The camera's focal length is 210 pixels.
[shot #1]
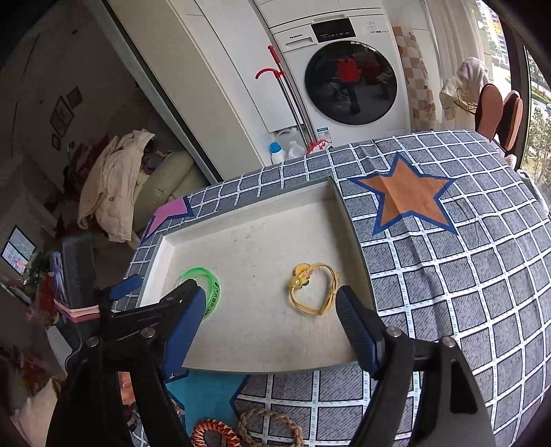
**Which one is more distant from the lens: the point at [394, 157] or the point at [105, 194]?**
The point at [105, 194], I'd say.

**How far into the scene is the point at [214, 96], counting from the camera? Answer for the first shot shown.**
75.8 cm or so.

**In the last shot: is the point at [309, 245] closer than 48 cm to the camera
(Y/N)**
Y.

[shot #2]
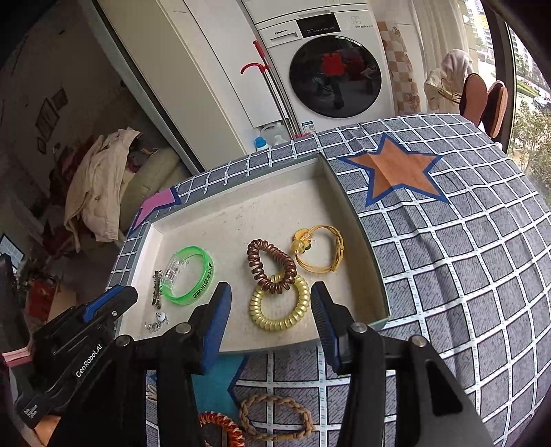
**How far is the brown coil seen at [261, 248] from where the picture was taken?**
About 20.9 cm.

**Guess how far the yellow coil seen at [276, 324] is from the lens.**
I'd say 16.9 cm.

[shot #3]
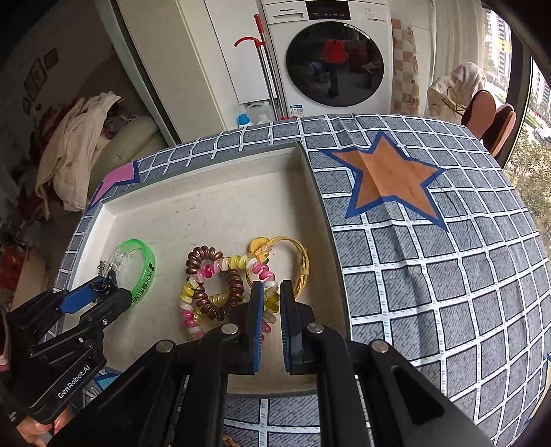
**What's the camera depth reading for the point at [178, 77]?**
Somewhere near 64.7 cm.

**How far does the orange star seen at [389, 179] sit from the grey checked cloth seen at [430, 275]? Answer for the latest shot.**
Best guess: 10.9 cm.

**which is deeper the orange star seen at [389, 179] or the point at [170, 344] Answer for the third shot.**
I think the orange star seen at [389, 179].

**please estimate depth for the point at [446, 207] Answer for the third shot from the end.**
The depth is 18.8 cm.

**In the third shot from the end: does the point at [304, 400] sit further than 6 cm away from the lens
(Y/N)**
Y.

